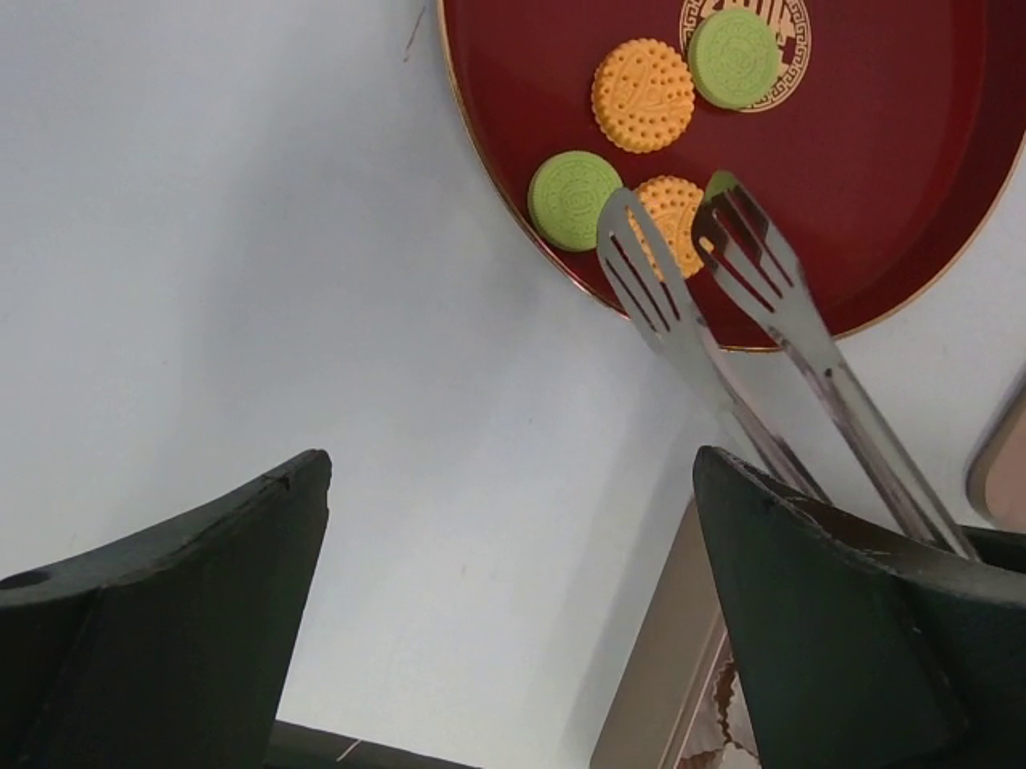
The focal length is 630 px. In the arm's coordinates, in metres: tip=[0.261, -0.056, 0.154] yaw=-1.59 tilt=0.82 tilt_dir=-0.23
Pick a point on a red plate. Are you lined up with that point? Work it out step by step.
Red plate: pixel (882, 152)
Where the gripper would land if it went straight down: (446, 402)
Gap right in the picture: about 0.226 m
Gap up in the picture: about 0.124 m
Picture right, in the arm's axes = (cos(yaw), sin(yaw)) = (cos(-1.59), sin(-1.59)) = (-0.019, -1.000)
Picture up, in the arm's axes = (-sin(yaw), cos(yaw)) = (1.000, -0.019)
Move = gap right * picture right + gap up * picture up = 0.226 * (-0.019, -1.000) + 0.124 * (1.000, -0.019) = (0.120, -0.228) m
Target = tip + move = (0.261, -0.056) + (0.120, -0.228) = (0.381, -0.284) m
Length of the move = sqrt(0.120^2 + (-0.228)^2) = 0.258 m
Lined up (within 0.02 m)? 0.258 >= 0.02, so no
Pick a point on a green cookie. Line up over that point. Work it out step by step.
Green cookie: pixel (731, 48)
Where the gripper would land if it went straight down: (446, 402)
Gap right in the picture: about 0.133 m
Gap up in the picture: about 0.164 m
Picture right, in the arm's axes = (cos(yaw), sin(yaw)) = (cos(-1.59), sin(-1.59)) = (-0.019, -1.000)
Picture up, in the arm's axes = (-sin(yaw), cos(yaw)) = (1.000, -0.019)
Move = gap right * picture right + gap up * picture up = 0.133 * (-0.019, -1.000) + 0.164 * (1.000, -0.019) = (0.161, -0.136) m
Target = tip + move = (0.261, -0.056) + (0.161, -0.136) = (0.422, -0.192) m
Length of the move = sqrt(0.161^2 + (-0.136)^2) = 0.211 m
Lined up to begin with (within 0.02 m)? 0.211 >= 0.02, so no
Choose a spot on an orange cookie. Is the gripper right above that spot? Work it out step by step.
Orange cookie: pixel (643, 88)
Where the gripper would land if it went straight down: (446, 402)
Gap right in the picture: about 0.088 m
Gap up in the picture: about 0.141 m
Picture right, in the arm's axes = (cos(yaw), sin(yaw)) = (cos(-1.59), sin(-1.59)) = (-0.019, -1.000)
Picture up, in the arm's axes = (-sin(yaw), cos(yaw)) = (1.000, -0.019)
Move = gap right * picture right + gap up * picture up = 0.088 * (-0.019, -1.000) + 0.141 * (1.000, -0.019) = (0.139, -0.091) m
Target = tip + move = (0.261, -0.056) + (0.139, -0.091) = (0.400, -0.147) m
Length of the move = sqrt(0.139^2 + (-0.091)^2) = 0.166 m
Lined up (within 0.02 m)? 0.166 >= 0.02, so no
